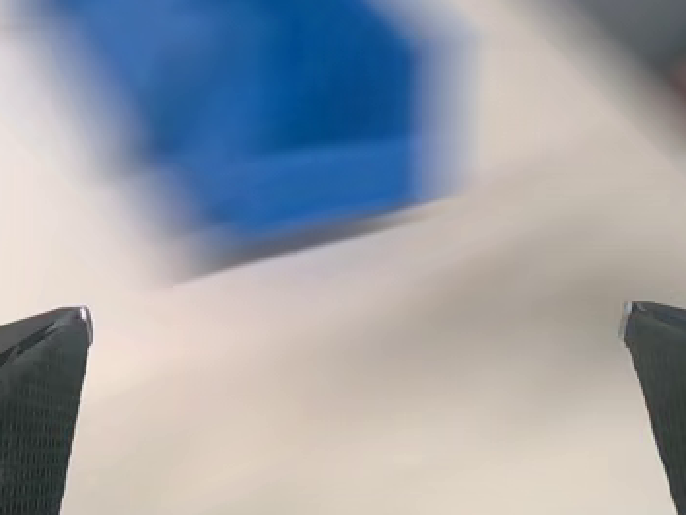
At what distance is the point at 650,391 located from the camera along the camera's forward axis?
3.90 inches

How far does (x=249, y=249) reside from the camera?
0.948 ft

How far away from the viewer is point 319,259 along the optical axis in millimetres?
307

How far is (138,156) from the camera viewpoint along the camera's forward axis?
0.29 m
